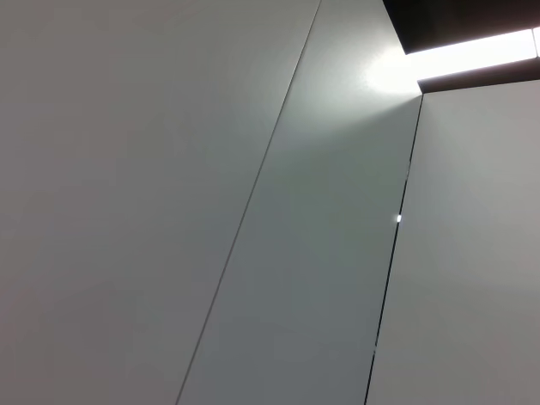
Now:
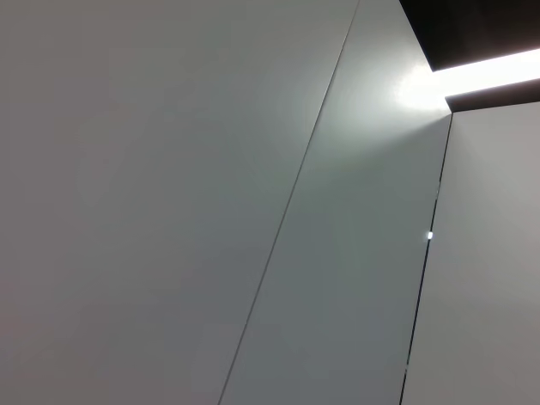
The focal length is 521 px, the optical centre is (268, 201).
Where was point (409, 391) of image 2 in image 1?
[376, 373]
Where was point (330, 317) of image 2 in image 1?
[298, 300]
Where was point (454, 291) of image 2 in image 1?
[422, 272]
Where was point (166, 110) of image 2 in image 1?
[124, 81]
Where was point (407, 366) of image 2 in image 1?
[375, 348]
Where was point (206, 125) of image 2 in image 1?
[168, 99]
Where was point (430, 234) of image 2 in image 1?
[399, 217]
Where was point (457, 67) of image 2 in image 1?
[427, 51]
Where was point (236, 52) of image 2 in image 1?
[200, 23]
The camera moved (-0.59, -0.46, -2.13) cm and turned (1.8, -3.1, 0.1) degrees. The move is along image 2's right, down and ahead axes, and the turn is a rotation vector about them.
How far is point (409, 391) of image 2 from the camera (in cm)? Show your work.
Same point in image 1: (376, 373)
Lens distortion: small
Without the rotation = (376, 373) rotated by (-1.8, 3.1, -0.1) degrees = (407, 393)
Parallax in x = 407 − 409 = -2 px, too small to triangulate
Estimated depth ≈ 82.9 cm
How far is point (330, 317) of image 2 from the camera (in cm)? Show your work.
Same point in image 1: (298, 300)
Lens distortion: small
Without the rotation = (298, 300) rotated by (-1.8, 3.1, -0.1) degrees = (327, 317)
Parallax in x = 327 − 330 = -3 px, too small to triangulate
Estimated depth ≈ 68.6 cm
